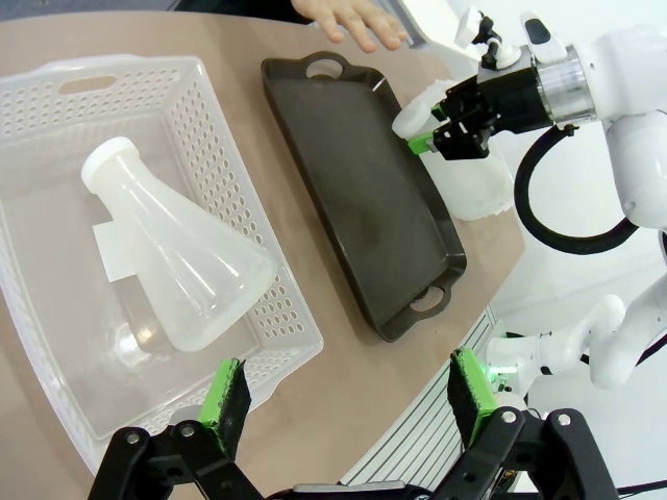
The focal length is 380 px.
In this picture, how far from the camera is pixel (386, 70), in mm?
692
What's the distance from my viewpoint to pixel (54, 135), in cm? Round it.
26
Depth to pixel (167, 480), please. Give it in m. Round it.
0.09
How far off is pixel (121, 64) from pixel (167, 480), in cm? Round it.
29
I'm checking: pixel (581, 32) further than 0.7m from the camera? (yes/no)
yes
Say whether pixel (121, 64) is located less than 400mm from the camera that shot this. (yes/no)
yes
